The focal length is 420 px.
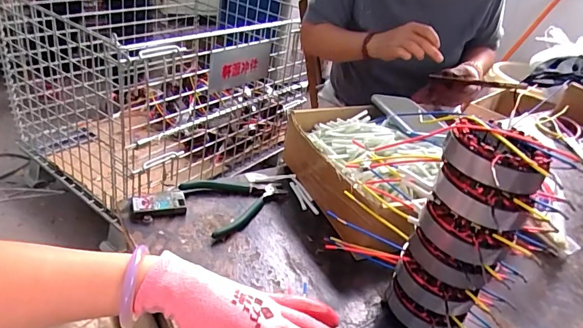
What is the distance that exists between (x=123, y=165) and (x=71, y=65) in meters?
0.346

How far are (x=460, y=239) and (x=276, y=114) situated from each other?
45.12 inches

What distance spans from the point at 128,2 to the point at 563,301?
1.519 meters

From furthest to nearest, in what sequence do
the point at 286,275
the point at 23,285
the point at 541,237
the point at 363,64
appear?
the point at 363,64, the point at 541,237, the point at 286,275, the point at 23,285

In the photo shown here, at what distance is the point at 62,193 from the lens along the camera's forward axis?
1364 millimetres

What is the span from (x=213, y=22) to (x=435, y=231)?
5.510 feet

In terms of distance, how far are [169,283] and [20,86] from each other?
1222mm

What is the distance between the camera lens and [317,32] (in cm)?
92.4

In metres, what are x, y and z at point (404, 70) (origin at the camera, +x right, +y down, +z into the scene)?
(0.259, -0.214, 0.969)

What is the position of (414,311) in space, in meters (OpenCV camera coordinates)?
(0.132, 0.158, 0.463)

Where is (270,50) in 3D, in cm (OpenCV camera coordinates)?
(-6.9, -37.7, 138.8)

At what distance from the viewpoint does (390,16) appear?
926mm

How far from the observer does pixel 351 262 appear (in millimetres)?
541

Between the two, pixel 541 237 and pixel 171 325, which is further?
pixel 541 237

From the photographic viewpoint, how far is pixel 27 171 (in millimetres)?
1412

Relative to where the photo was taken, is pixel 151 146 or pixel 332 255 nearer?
pixel 332 255

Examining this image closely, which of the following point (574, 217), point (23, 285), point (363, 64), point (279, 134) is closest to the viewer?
point (23, 285)

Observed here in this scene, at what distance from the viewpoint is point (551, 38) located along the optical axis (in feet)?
4.840

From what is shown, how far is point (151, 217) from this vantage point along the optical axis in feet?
1.753

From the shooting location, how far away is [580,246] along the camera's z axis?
670mm

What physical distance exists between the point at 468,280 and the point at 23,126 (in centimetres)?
140.0

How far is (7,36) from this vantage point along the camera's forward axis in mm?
1196
